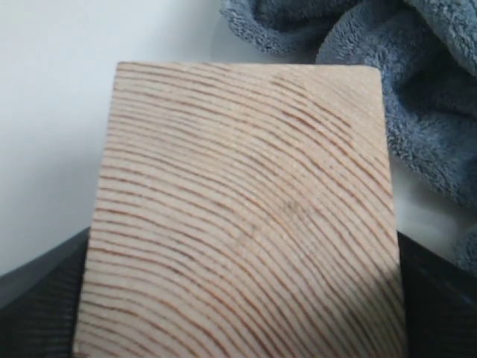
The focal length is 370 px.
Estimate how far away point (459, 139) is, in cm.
15.5
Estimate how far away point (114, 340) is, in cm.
8.1
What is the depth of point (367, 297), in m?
0.084
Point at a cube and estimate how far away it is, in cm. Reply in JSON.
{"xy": [238, 216], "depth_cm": 8.8}
